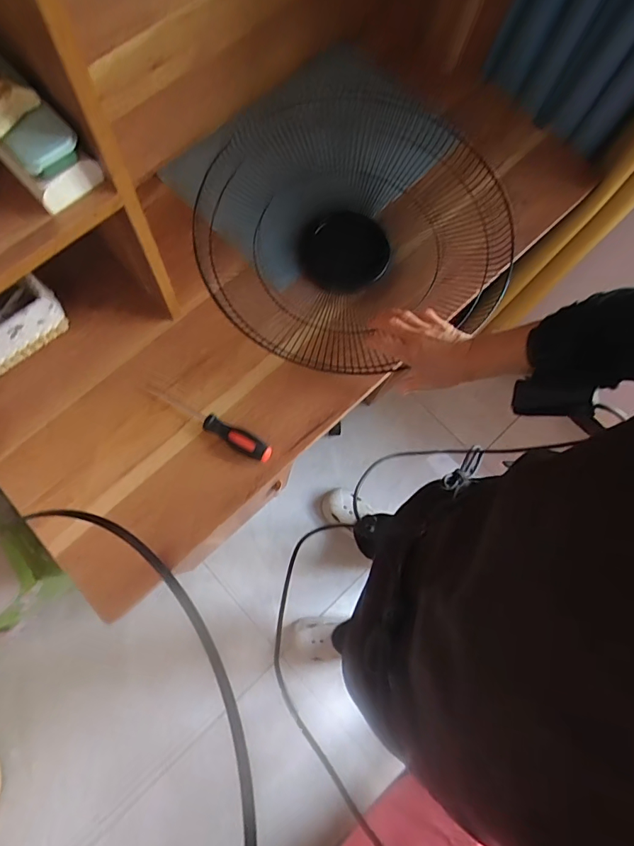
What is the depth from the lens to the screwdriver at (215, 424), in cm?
60.9
